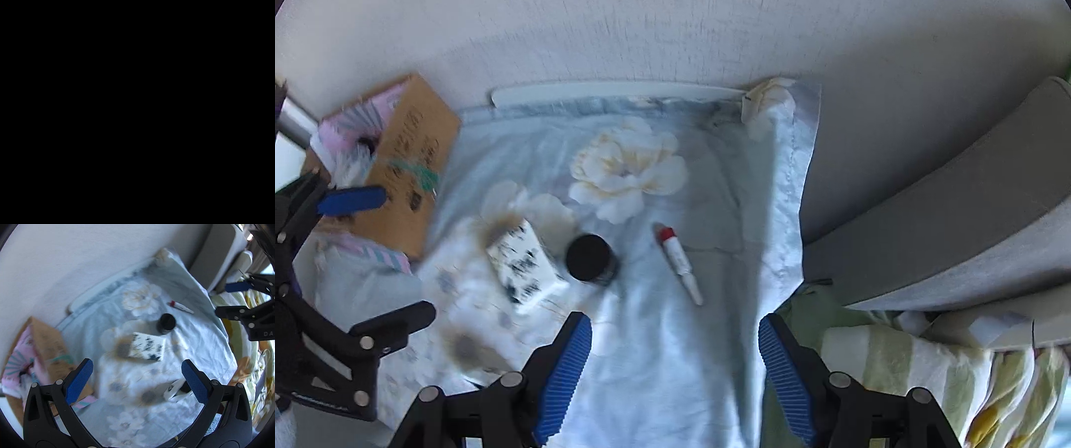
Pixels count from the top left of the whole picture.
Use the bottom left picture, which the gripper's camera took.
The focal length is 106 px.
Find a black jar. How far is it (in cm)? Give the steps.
Position in the image: (166, 323)
Opposite edges: (158, 332), (173, 316)
Size in pixels = √((173 − 158)² + (332 − 316)²) = 22 px
Real size ≈ 4.6 cm
Distance from the camera = focal length × real size / size in pixels = 106 × 4.6 / 22 = 22.2 cm
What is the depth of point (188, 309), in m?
0.24
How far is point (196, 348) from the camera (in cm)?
22.1
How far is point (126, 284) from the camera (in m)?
0.26
